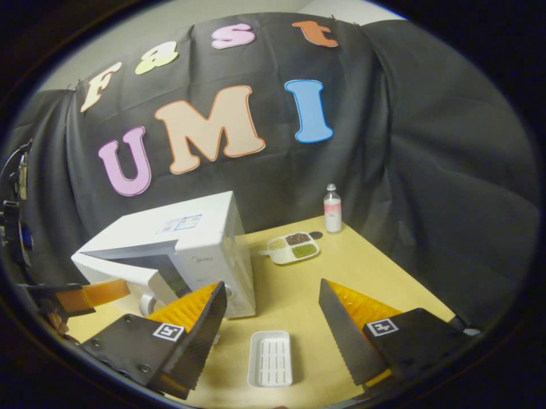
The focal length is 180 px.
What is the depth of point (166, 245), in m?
0.271
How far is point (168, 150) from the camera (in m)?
0.562
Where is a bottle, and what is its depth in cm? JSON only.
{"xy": [333, 206], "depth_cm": 58.4}
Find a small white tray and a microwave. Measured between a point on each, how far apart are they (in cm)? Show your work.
Small white tray: pixel (282, 256), depth ~ 54.8 cm
Microwave: pixel (171, 247), depth ~ 27.4 cm
Gap in the image plane ~ 22.9 cm
Depth gap = 54.8 - 27.4 = 27.4 cm
Straight-line distance = sqrt(gap in the image plane**2 + depth gap**2) = sqrt(22.9**2 + 27.4**2) = 35.7 cm
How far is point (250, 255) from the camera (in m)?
0.581
